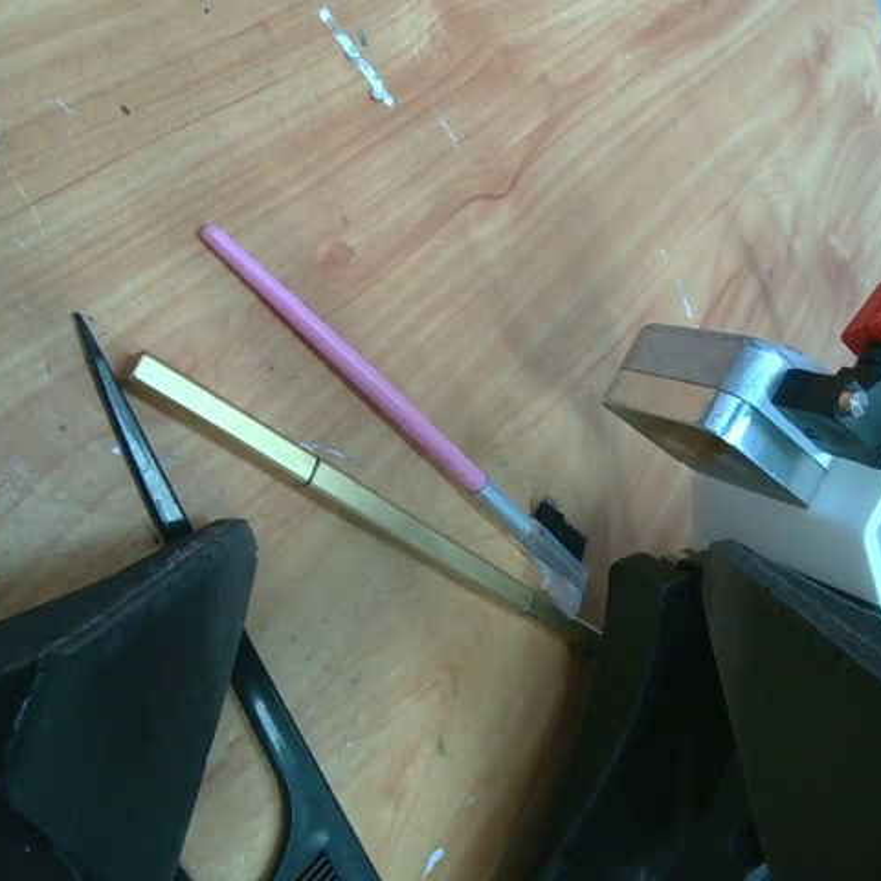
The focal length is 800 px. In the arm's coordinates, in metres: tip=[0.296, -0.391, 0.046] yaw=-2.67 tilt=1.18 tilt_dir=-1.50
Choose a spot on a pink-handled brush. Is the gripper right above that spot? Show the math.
Pink-handled brush: at (564, 577)
Spot straight below the gripper: (364, 548)
Error right in the image ≈ 0.069 m
Error up in the image ≈ -0.006 m
Image right, in the arm's axes = (cos(yaw), sin(yaw)) = (cos(-2.67), sin(-2.67)) = (-0.891, -0.454)
Image up, in the arm's axes = (-sin(yaw), cos(yaw)) = (0.454, -0.891)
Move = error right × image right + error up × image up = 0.069 × (-0.891, -0.454) + (-0.006) × (0.454, -0.891) = (-0.064, -0.026) m
Goal = tip + move = (0.296, -0.391) + (-0.064, -0.026) = (0.232, -0.417) m
Length of the move = √((-0.064)² + (-0.026)²) = 0.069 m
Lined up (within 0.02 m)? 0.069 ≥ 0.02, so no
